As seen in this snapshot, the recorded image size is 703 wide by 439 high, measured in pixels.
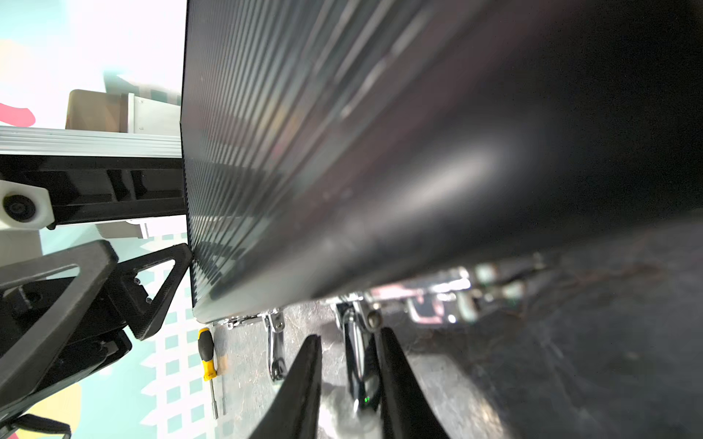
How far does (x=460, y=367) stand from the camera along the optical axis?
8.7 centimetres

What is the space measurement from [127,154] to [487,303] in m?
0.413

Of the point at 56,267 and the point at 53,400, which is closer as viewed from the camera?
the point at 56,267

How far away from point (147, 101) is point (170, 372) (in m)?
0.631

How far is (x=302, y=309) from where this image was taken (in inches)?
7.44

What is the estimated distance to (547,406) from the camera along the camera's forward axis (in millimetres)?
67

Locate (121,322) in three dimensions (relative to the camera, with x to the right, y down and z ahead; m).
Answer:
(-0.195, 0.089, 0.213)

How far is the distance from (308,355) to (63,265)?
0.525 ft

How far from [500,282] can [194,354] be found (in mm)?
858

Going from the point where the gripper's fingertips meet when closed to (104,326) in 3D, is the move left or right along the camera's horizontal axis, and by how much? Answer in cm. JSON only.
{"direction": "left", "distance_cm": 19.4}

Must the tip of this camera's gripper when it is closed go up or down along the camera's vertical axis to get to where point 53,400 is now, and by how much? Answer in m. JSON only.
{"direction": "down", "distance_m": 0.333}

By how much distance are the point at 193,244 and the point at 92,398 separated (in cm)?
68.1

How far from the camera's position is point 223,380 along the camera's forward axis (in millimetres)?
509

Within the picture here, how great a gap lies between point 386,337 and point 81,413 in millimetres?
854

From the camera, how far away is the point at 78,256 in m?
0.141

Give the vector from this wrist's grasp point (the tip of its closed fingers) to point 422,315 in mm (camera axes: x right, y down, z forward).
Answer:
(30, -12, 4)

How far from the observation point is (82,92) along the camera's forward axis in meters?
0.463

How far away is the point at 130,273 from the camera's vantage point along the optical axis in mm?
222

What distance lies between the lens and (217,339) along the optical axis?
56.0cm

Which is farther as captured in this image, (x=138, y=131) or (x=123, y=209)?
(x=138, y=131)

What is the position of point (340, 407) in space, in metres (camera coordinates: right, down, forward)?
(-0.002, 0.061, 0.082)

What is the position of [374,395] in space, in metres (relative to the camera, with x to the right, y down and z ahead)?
(0.009, 0.056, 0.080)

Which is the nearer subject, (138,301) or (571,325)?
(571,325)

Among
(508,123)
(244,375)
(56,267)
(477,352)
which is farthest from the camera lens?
(244,375)

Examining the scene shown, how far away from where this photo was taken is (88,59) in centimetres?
47.3

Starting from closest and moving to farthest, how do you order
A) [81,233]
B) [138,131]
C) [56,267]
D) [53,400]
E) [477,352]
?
[477,352], [56,267], [138,131], [53,400], [81,233]

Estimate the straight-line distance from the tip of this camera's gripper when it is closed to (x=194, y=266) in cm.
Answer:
18.4
